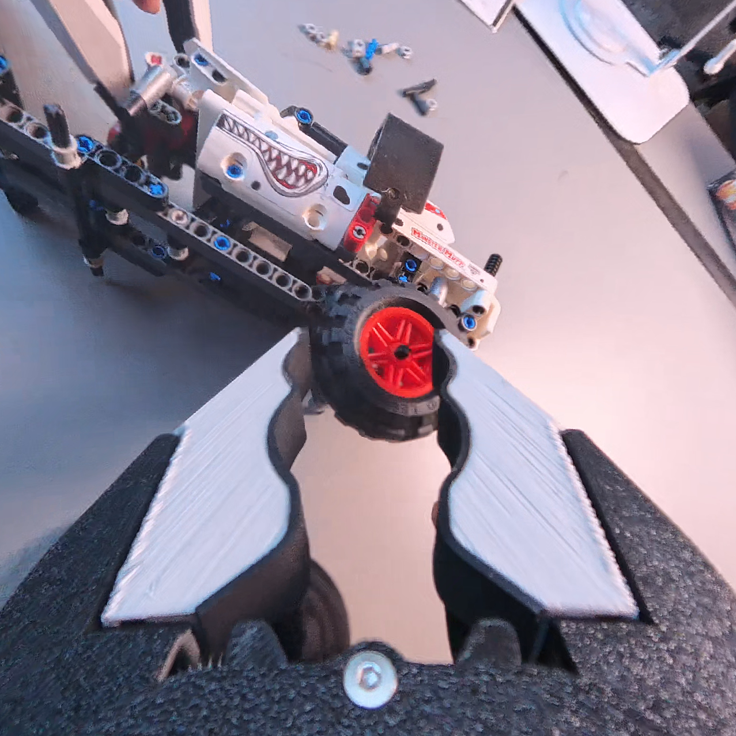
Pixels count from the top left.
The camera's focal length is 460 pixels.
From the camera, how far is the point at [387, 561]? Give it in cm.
22.2
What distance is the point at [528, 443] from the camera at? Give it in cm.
9.0
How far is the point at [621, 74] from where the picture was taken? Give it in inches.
17.8
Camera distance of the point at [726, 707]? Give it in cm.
5.1
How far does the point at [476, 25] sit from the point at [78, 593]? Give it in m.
0.470
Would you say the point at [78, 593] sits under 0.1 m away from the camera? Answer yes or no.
yes
